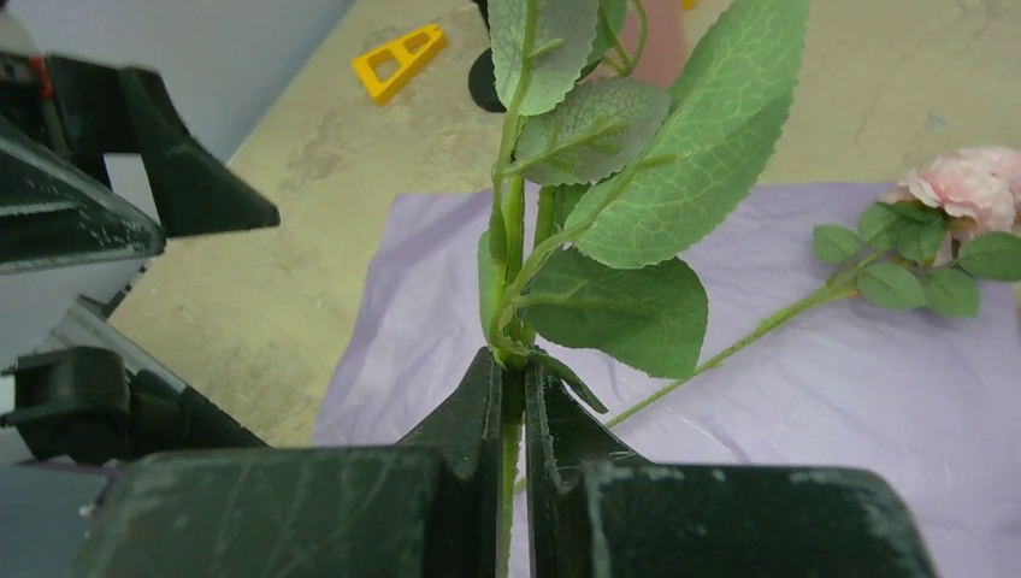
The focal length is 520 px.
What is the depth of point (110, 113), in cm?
28.2
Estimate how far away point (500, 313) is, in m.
0.112
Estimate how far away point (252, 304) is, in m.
0.589
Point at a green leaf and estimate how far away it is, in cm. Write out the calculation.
Pixel: (632, 313)
Edges: (537, 273), (705, 331)
Size in pixels = √((705 − 537)² + (331 − 273)²) = 178 px
Real size ≈ 3.4 cm
Distance = focal length × real size ÷ size in pixels = 520 × 3.4 ÷ 178 = 9.9 cm
